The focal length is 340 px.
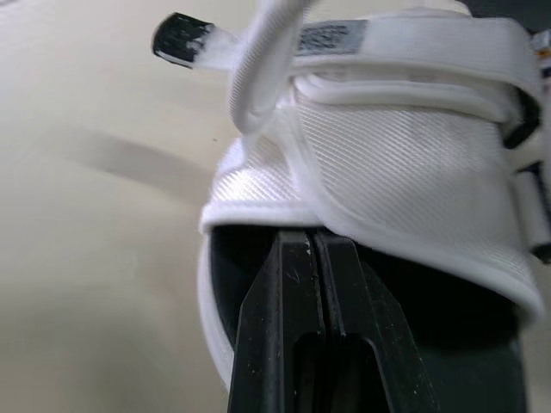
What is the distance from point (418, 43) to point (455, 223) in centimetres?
5.4

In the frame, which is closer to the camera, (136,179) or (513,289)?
(513,289)

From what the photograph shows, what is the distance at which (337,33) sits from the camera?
10.1 cm

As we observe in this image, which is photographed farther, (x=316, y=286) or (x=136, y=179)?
(x=136, y=179)

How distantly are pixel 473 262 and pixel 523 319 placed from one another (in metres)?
0.026

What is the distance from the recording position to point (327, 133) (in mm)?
93

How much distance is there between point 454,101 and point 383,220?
0.046 m

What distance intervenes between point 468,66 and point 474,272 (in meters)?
0.060

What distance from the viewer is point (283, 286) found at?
0.064 m

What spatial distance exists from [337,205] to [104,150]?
10.0 centimetres

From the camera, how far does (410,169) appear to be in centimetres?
8.7

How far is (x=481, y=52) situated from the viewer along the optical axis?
0.099 meters

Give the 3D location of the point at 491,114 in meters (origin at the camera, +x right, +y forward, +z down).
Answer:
(0.065, 0.101, -0.028)

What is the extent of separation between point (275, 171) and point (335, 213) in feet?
0.071

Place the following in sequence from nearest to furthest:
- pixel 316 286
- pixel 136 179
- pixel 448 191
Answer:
pixel 316 286 → pixel 448 191 → pixel 136 179

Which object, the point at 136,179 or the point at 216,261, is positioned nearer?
the point at 216,261

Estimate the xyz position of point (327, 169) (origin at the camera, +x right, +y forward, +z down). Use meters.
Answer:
(0.013, 0.087, -0.009)

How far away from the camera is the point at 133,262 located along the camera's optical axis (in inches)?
4.34

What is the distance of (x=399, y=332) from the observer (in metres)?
0.060

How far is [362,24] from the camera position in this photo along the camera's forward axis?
0.102 meters

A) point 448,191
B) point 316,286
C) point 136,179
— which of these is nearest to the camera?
point 316,286

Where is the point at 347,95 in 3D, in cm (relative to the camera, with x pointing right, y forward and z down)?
(2.0, 9.6, -3.2)

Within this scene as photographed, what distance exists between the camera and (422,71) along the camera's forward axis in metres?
0.097
